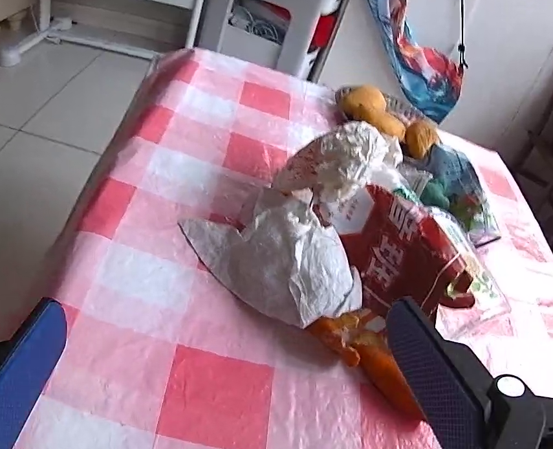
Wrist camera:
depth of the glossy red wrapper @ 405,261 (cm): 24.7
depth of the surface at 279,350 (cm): 22.9
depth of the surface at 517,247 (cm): 40.3
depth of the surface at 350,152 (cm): 25.4
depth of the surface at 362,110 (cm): 42.5
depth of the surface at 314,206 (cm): 26.8
